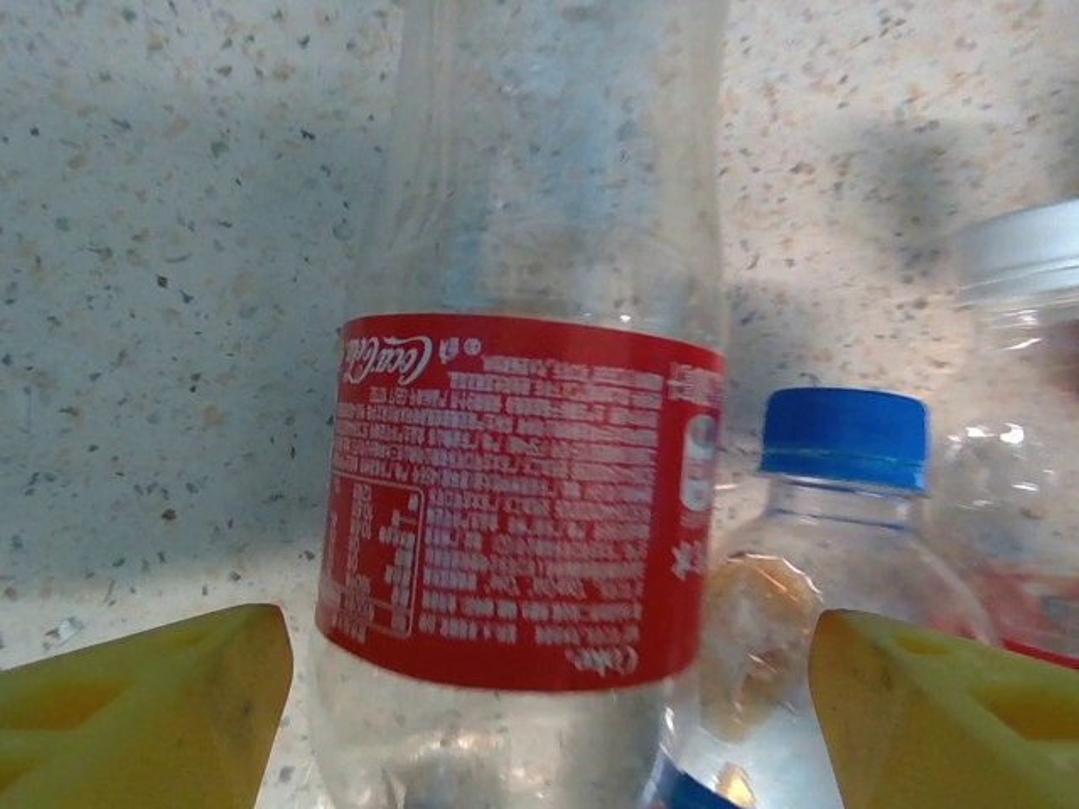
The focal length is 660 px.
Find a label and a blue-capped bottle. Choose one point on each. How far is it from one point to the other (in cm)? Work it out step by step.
Label: pixel (523, 476), depth ~ 7.9 cm
Blue-capped bottle: pixel (833, 543), depth ~ 15.6 cm
Gap in the image plane ~ 7.6 cm
Depth gap = 15.6 - 7.9 = 7.7 cm
Distance = sqrt(gap in the image plane**2 + depth gap**2) = sqrt(7.6**2 + 7.7**2) = 10.8 cm
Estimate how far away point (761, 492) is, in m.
0.154
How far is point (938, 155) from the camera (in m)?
0.164
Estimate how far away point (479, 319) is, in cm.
8.0
